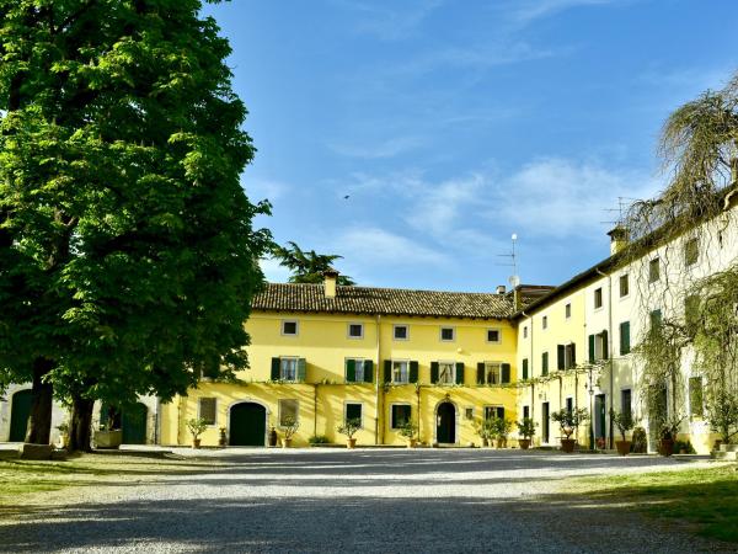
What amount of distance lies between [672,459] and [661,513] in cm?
1386

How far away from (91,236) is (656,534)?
1143 centimetres

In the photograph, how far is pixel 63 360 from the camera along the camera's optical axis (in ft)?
51.4

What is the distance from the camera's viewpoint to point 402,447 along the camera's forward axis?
44719 millimetres

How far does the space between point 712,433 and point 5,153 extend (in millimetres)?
21844

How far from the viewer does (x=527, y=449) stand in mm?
37188

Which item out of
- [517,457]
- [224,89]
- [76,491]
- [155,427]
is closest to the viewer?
[76,491]

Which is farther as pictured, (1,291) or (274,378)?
(274,378)

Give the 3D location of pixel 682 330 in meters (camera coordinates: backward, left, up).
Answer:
(-15.45, -5.84, -1.00)

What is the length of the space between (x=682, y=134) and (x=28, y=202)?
11215 mm

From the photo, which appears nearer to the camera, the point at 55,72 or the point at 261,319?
the point at 55,72

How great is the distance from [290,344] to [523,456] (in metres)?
19.7

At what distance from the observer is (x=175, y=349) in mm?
17516

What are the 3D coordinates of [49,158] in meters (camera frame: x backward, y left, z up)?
(-14.70, 5.66, 2.11)

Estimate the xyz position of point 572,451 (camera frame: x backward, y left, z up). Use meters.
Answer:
(-33.50, -8.24, -7.04)

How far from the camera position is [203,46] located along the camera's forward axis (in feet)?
61.0

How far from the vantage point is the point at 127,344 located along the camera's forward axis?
15.7m

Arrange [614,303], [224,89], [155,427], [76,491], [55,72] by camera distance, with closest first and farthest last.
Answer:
[76,491] < [55,72] < [224,89] < [614,303] < [155,427]

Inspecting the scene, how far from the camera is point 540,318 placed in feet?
145

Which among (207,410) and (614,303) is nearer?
(614,303)

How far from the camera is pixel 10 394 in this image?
40938mm

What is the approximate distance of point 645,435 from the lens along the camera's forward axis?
97.6 feet

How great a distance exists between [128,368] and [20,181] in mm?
4284
